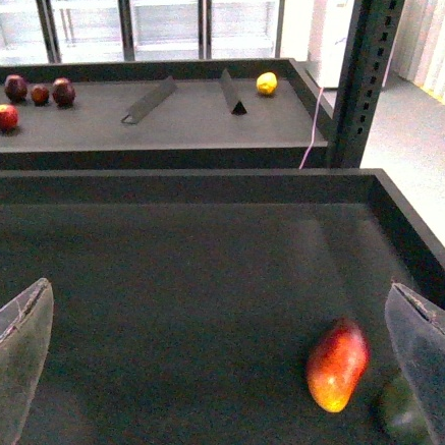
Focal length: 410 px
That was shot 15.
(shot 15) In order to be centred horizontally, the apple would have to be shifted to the right.
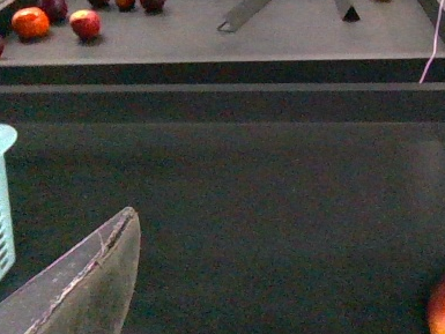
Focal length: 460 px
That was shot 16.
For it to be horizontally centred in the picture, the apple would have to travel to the right.
